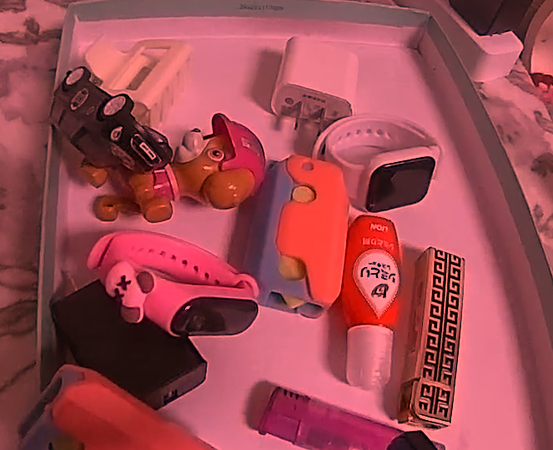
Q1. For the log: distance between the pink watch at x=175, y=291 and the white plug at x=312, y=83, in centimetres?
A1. Around 14 centimeters, point to point.

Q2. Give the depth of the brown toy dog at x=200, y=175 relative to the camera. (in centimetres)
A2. Roughly 22 centimeters.

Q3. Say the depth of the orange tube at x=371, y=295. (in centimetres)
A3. 21 centimeters, roughly.

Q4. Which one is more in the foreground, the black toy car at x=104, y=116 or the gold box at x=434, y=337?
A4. The black toy car is closest.

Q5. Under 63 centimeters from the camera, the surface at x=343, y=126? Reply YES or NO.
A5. YES

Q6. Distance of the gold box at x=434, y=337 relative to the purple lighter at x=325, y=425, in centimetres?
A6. Roughly 6 centimeters.

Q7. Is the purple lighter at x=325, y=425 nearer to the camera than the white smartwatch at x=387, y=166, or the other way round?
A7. Should be the purple lighter.

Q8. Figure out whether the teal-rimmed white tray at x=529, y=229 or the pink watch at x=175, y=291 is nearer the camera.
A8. The pink watch is closer to the camera.

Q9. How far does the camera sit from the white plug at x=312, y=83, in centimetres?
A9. 26 centimeters.

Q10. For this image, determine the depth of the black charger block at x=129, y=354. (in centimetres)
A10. About 17 centimeters.

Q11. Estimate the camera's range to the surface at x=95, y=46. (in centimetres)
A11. About 24 centimeters.

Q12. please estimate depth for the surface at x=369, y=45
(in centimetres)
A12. Around 33 centimeters.

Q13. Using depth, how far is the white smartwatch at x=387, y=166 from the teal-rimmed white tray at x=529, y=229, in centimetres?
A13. roughly 9 centimeters

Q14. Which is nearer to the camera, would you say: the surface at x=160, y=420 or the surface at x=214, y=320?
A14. The surface at x=160, y=420 is closer to the camera.

